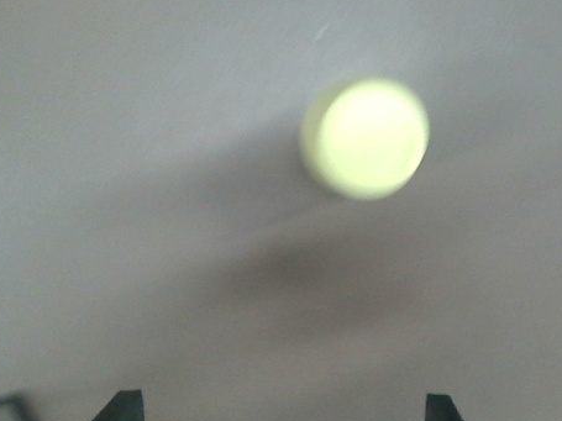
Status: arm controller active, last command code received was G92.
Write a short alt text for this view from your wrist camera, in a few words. Blurry pale yellow-green round object on grey surface
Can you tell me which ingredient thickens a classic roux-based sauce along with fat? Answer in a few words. Wheat flour
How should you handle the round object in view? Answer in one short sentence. Center your open gripper over it, then close gently around its sides.
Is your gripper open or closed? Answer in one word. Open
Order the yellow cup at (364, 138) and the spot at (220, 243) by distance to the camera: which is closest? the yellow cup at (364, 138)
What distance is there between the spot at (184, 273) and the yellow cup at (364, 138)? 17.8cm
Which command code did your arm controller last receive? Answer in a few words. It was G92.
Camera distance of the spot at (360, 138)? 24.6cm
